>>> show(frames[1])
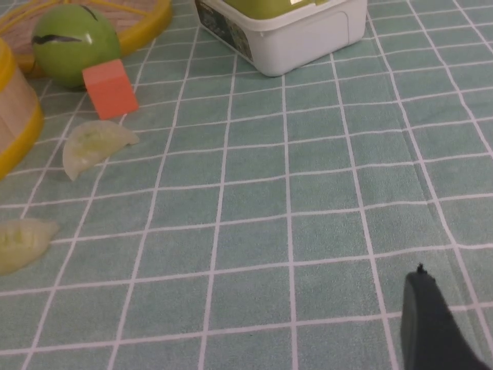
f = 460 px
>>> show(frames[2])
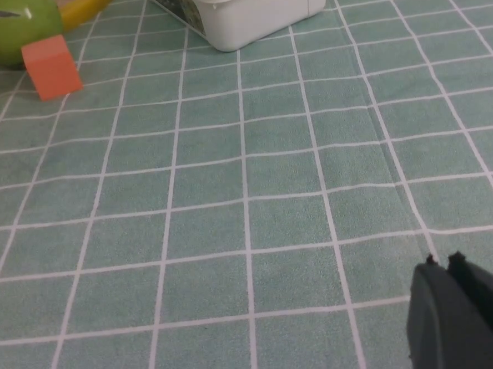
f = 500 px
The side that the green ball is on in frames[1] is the left.
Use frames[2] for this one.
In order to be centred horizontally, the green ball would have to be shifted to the right.
